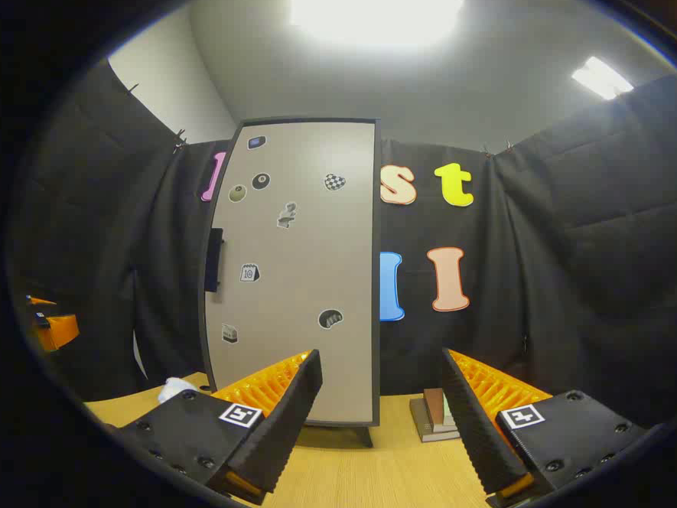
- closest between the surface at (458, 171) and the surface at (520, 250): The surface at (520, 250).
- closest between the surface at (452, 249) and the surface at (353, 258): The surface at (353, 258).
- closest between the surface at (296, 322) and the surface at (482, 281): The surface at (296, 322).
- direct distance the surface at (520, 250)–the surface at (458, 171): 52.3 centimeters.
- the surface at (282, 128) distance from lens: 53.2 centimeters.
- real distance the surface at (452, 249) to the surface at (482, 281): 19.8 centimeters.
